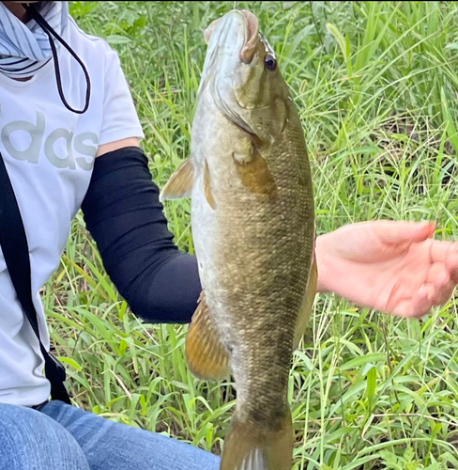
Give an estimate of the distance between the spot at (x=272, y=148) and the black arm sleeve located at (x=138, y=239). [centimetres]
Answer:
27.6 cm
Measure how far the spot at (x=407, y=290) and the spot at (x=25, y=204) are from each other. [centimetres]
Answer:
39.7 cm
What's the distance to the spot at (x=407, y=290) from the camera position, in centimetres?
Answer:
96.5 cm
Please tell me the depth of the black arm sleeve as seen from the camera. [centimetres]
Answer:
110.5 cm
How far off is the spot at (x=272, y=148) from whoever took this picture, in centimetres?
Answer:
88.1 cm
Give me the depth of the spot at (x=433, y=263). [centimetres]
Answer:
96.4 cm
